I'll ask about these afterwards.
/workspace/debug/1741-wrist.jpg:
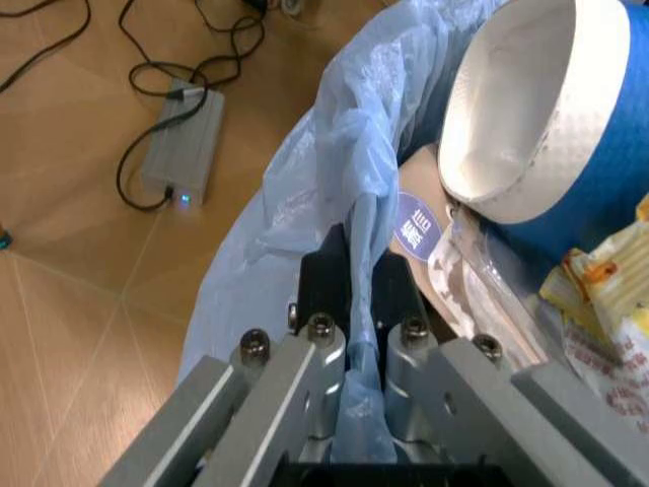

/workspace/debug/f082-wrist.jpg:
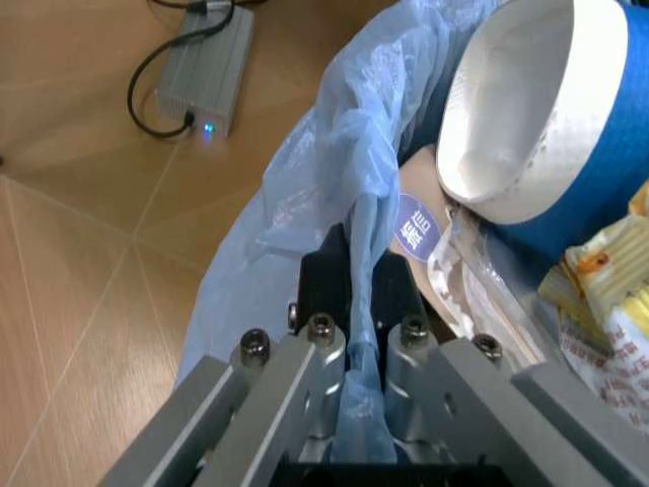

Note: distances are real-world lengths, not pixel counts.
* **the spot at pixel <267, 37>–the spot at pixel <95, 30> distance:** 34.8cm
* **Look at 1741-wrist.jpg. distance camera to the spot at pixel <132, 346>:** 61.8cm
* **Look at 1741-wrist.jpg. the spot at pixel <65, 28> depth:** 85.0cm
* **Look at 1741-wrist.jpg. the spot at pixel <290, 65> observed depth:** 106.4cm
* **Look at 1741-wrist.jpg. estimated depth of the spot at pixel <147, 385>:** 60.3cm
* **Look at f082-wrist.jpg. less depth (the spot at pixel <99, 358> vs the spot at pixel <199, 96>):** the spot at pixel <99, 358>
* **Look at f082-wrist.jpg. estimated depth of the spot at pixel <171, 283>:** 52.9cm
